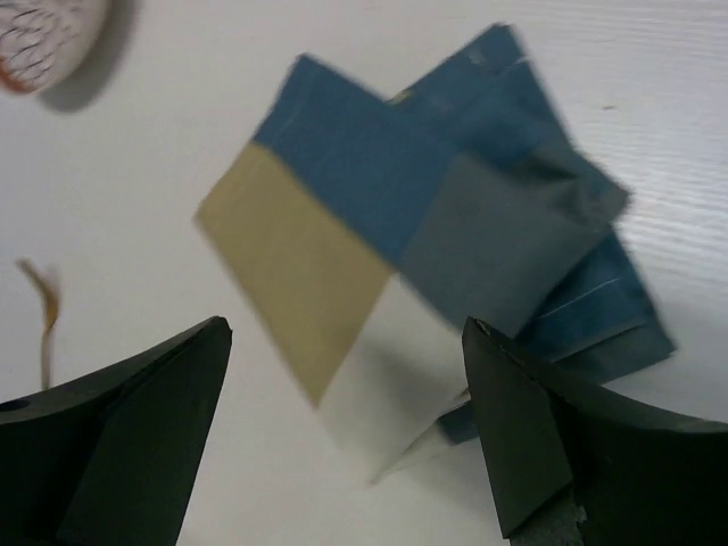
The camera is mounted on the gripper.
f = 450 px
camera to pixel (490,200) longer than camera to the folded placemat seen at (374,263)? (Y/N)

N

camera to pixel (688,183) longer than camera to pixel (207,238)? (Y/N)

N

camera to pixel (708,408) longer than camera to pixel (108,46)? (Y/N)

N

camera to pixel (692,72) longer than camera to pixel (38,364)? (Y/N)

N

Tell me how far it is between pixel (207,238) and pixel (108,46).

Close to 22.2 centimetres.

